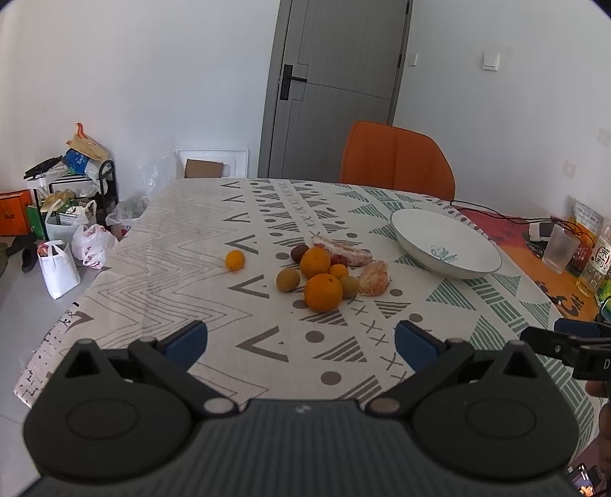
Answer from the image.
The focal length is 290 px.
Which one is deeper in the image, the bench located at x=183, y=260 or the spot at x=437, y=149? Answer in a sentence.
The spot at x=437, y=149 is further away.
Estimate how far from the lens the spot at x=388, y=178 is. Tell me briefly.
Depth: 96.4 cm.
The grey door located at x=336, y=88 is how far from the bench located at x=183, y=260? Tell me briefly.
roughly 170.8 cm
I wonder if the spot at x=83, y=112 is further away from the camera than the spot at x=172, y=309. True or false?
true
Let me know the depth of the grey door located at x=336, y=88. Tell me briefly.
About 160.2 cm from the camera.
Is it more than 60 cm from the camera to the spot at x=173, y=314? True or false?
false
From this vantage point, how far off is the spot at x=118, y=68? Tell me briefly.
Around 120.2 cm.
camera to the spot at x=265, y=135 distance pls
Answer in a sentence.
Its depth is about 169.0 cm.
